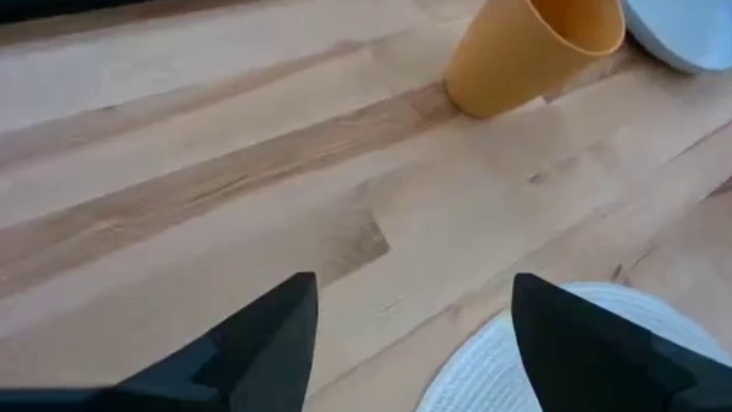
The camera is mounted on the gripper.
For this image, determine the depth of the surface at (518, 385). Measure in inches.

11.5 inches

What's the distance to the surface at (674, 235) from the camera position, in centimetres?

39.4 centimetres

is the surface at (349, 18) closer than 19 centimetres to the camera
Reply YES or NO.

NO

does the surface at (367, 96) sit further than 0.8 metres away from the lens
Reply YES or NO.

NO

